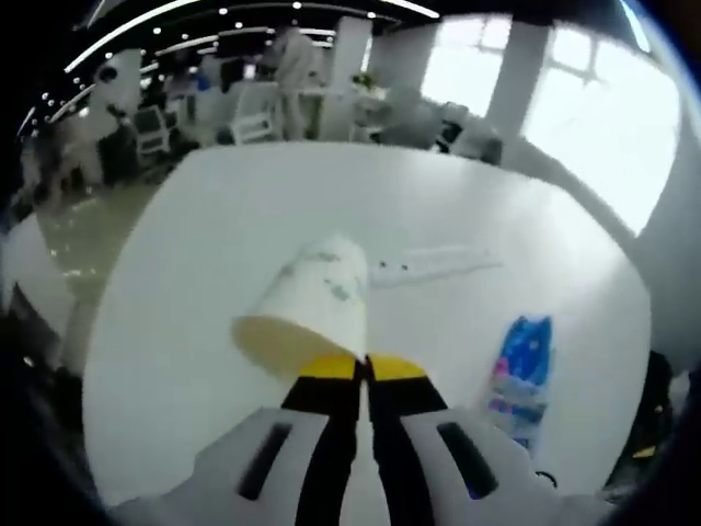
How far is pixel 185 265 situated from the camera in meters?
0.27

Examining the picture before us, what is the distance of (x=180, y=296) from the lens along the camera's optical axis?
239 millimetres

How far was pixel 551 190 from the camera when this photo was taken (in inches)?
43.96

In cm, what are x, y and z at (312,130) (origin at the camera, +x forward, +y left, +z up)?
(239.5, 55.0, 149.2)

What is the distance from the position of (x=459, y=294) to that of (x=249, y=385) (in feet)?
1.01

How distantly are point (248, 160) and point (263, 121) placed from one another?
1529 mm

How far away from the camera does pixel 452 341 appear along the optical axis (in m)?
0.27

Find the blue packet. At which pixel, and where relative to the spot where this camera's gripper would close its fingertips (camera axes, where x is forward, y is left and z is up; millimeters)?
(520, 368), offset (98, -211, -92)

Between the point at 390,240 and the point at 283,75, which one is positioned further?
the point at 283,75

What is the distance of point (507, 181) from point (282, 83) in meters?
2.03

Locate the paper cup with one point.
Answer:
[310,310]

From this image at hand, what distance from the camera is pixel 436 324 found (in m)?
0.28

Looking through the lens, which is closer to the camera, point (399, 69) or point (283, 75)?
point (283, 75)

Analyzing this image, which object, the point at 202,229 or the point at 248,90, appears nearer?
the point at 202,229

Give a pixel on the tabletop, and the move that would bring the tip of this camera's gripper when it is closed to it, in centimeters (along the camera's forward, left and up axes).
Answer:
(219,241), offset (19.6, 21.9, 7.7)

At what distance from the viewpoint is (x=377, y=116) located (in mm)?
2436

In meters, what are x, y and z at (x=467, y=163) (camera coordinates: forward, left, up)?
(0.867, -0.462, 0.408)

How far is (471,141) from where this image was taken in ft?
5.81

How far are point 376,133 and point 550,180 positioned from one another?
6.011 ft

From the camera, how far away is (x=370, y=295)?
11.92 inches
